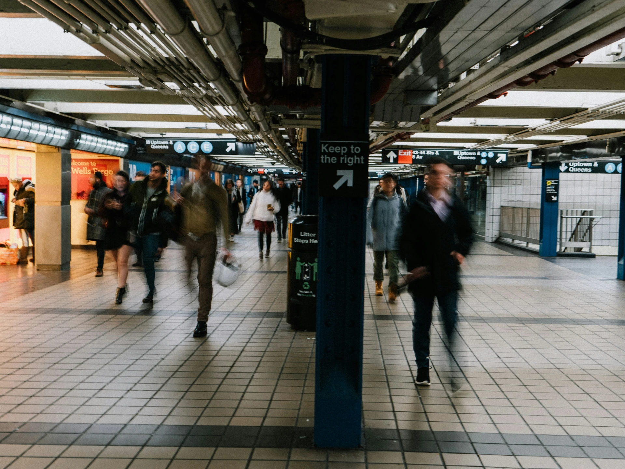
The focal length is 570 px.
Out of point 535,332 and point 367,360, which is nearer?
point 367,360

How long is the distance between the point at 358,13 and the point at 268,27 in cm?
219

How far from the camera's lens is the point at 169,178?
935 inches

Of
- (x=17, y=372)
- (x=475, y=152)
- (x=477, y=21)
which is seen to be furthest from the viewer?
(x=475, y=152)

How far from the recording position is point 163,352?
5478 millimetres

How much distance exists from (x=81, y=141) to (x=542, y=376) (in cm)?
966

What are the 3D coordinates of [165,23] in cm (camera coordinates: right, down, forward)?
(-80, -115, 310)

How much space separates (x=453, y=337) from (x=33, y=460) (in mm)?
2946

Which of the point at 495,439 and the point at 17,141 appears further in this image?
the point at 17,141

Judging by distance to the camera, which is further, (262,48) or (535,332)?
(535,332)

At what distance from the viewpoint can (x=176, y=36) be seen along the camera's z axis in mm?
3380

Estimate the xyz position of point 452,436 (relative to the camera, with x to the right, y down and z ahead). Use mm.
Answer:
(909, 1310, 3637)

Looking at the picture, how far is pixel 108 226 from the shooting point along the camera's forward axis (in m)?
7.60

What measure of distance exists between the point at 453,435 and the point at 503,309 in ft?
14.8

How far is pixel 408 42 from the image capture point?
4.40m

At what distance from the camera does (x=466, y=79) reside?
4.99 meters

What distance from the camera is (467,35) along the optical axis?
3.62 metres

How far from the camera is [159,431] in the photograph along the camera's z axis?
368 cm

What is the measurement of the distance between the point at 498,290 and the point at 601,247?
11.8 metres

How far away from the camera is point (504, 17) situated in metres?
3.25

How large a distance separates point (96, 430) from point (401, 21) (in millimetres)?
3415

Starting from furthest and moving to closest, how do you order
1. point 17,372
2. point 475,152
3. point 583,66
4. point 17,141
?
point 475,152 > point 17,141 > point 583,66 > point 17,372

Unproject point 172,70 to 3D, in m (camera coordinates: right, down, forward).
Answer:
(-1.23, -1.44, 5.04)
